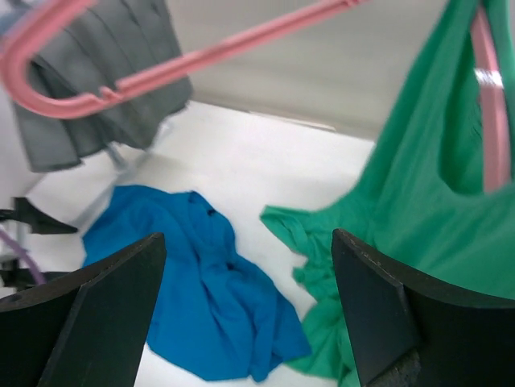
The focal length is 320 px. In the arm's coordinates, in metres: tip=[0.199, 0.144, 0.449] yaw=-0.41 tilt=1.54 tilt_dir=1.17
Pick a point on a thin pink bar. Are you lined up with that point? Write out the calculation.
Thin pink bar: at (49, 19)
Where the gripper would land if it went straight down: (284, 378)
Error right in the picture ≈ -0.134 m
Error up in the picture ≈ 0.151 m
Picture right, in the arm's axes = (cos(yaw), sin(yaw)) = (cos(-0.41), sin(-0.41)) = (0.917, -0.399)
Picture up, in the arm's axes = (-sin(yaw), cos(yaw)) = (0.399, 0.917)
Move = error right * picture right + error up * picture up = -0.134 * (0.917, -0.399) + 0.151 * (0.399, 0.917) = (-0.063, 0.192) m
New position = tip + move = (0.199, 0.144) + (-0.063, 0.192) = (0.136, 0.336) m
Length of the move = sqrt((-0.063)^2 + 0.192^2) = 0.202 m
Lined up (within 0.02 m)? 0.202 >= 0.02, so no
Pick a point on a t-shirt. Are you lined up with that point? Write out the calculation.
T-shirt: at (435, 189)
Where the gripper would land if it went straight down: (284, 378)
Error right in the picture ≈ 0.162 m
Error up in the picture ≈ 0.114 m
Picture right, in the arm's axes = (cos(yaw), sin(yaw)) = (cos(-0.41), sin(-0.41)) = (0.917, -0.399)
Picture up, in the arm's axes = (-sin(yaw), cos(yaw)) = (0.399, 0.917)
Move = error right * picture right + error up * picture up = 0.162 * (0.917, -0.399) + 0.114 * (0.399, 0.917) = (0.194, 0.040) m
New position = tip + move = (0.199, 0.144) + (0.194, 0.040) = (0.393, 0.184) m
Length of the move = sqrt(0.194^2 + 0.040^2) = 0.198 m
Lined up (within 0.02 m)? 0.198 >= 0.02, so no
